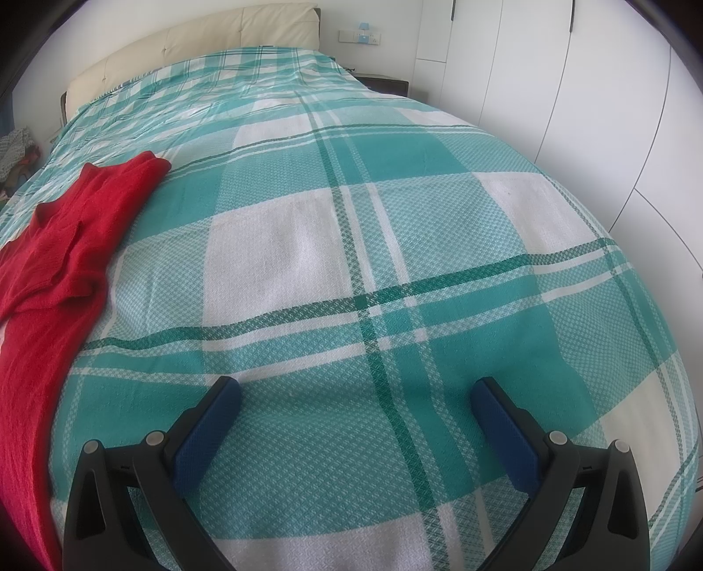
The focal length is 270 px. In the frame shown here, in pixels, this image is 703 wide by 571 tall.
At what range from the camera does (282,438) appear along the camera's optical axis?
0.081 meters

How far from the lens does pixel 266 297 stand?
11.4 centimetres

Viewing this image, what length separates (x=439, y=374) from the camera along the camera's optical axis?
9.7 cm

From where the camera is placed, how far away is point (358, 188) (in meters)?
0.151

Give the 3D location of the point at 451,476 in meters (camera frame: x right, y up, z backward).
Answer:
(0.033, -0.059, -0.074)

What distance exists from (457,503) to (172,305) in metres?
0.144

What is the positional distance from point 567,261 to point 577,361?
6.4 cm

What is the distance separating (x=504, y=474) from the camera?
0.072 metres

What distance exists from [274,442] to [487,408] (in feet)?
0.244

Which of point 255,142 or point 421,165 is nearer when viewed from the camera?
point 421,165

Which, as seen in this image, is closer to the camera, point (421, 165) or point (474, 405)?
point (474, 405)

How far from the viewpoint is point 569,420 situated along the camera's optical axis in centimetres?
7.9

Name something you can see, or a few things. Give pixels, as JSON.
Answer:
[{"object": "cream headboard", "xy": [197, 39]}]

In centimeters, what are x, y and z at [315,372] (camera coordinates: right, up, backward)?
(-1.4, -2.5, -9.4)

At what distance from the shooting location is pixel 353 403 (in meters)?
0.091

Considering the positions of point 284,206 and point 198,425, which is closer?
point 198,425

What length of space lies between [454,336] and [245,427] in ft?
0.285

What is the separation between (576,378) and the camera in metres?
0.091
